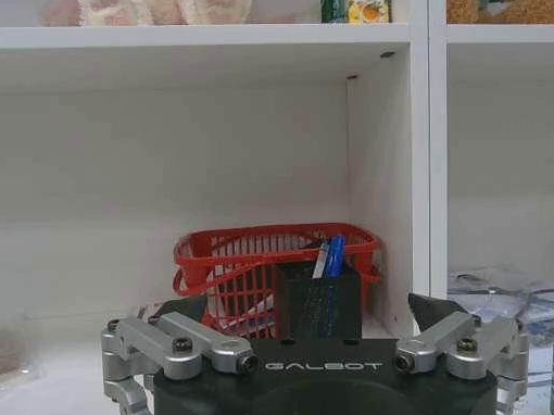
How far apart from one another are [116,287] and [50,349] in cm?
13.2

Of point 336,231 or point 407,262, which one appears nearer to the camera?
point 407,262

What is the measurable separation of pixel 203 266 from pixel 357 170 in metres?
0.27

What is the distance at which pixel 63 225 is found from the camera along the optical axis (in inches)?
24.62

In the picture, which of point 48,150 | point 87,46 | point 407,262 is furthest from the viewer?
point 48,150

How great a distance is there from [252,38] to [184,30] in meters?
0.06

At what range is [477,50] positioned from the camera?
44.7 cm

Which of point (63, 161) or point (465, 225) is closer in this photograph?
point (63, 161)

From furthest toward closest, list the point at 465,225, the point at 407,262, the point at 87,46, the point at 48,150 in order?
the point at 465,225
the point at 48,150
the point at 407,262
the point at 87,46

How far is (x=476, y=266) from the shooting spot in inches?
27.87

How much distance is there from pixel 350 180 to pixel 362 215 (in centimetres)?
7.7

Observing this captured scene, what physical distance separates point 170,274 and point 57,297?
0.17 metres

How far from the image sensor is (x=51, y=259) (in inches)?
24.78

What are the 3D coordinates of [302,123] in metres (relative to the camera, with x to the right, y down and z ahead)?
(0.040, -0.128, 0.646)

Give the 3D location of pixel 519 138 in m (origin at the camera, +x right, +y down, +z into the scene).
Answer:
(0.403, -0.114, 0.687)

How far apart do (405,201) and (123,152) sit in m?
0.41

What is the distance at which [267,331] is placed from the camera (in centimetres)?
50.2

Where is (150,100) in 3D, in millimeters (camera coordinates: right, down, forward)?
(-182, -155, 617)

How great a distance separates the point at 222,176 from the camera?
2.108ft

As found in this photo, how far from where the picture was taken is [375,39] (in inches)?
15.84

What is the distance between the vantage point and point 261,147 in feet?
2.11

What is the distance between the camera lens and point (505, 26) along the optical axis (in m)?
0.42

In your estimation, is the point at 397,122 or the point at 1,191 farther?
the point at 1,191
